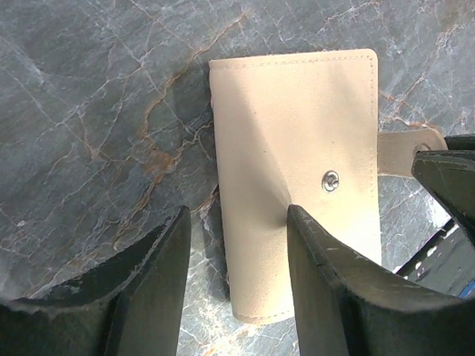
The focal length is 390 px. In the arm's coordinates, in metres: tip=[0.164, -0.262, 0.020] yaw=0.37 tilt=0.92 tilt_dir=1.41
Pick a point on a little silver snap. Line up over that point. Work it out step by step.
Little silver snap: at (330, 182)
Going straight down, the gripper lands at: (234, 214)
Gap right in the picture ≈ 0.040 m
Gap up in the picture ≈ 0.010 m
Picture right, in the arm's axes = (cos(yaw), sin(yaw)) = (cos(0.37), sin(0.37)) = (0.932, 0.362)
Picture up, in the arm's axes = (-sin(yaw), cos(yaw)) = (-0.362, 0.932)
Move = gap right × picture right + gap up × picture up = 0.040 × (0.932, 0.362) + 0.010 × (-0.362, 0.932) = (0.034, 0.024) m
Target = tip + move = (0.164, -0.262) + (0.034, 0.024) = (0.198, -0.238) m
Length of the move = √(0.034² + 0.024²) = 0.042 m
Lined up to begin with (within 0.02 m)? 0.042 ≥ 0.02, so no
